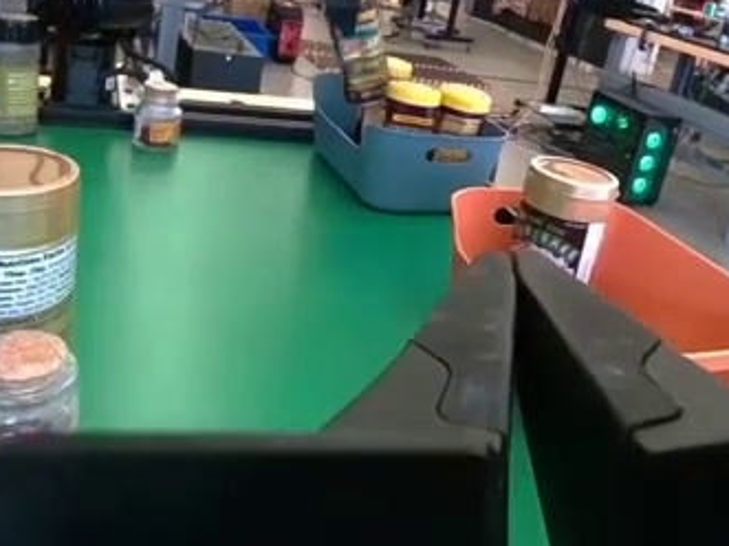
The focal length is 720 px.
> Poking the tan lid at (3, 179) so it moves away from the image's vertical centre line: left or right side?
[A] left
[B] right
B
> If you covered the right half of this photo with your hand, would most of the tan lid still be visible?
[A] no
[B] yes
B
